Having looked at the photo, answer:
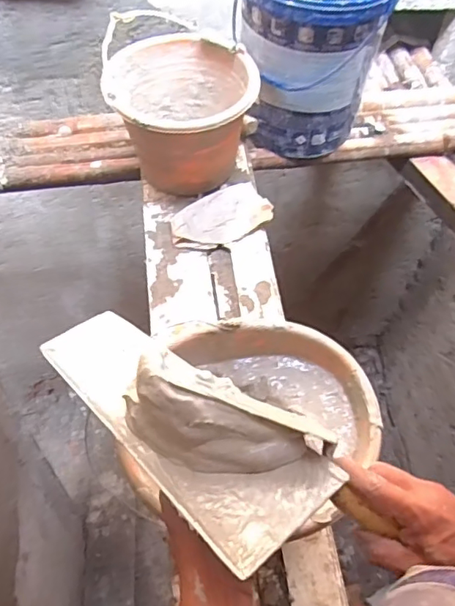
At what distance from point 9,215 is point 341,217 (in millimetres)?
1095

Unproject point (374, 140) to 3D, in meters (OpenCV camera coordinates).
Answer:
(0.315, -0.346, 1.158)

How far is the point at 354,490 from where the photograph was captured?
41.8 centimetres

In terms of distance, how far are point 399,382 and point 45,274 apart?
1538 millimetres

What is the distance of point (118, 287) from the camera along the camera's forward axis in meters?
1.93

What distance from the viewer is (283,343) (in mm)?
648

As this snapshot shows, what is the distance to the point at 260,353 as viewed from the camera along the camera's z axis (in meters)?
0.67

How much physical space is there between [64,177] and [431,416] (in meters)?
1.71

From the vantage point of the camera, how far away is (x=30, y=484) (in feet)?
4.37

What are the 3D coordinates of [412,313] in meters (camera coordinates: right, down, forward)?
(0.761, 0.045, 2.203)

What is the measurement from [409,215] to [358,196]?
217 millimetres

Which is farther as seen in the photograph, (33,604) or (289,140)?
(33,604)

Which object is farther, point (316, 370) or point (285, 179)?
point (285, 179)

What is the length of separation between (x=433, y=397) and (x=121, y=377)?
1.86 meters

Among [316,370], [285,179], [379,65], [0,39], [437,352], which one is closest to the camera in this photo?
[316,370]

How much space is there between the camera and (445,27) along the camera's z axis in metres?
1.38

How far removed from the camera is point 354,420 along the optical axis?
0.61 m

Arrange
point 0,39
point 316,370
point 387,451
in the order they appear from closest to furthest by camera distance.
point 316,370
point 0,39
point 387,451

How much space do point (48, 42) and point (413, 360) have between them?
171.2 centimetres

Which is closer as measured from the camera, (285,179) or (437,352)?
(285,179)

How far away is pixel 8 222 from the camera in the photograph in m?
1.74

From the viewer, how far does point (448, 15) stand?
135.2cm

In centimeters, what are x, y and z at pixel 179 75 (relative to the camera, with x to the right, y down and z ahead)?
(-9.0, -43.1, 102.7)
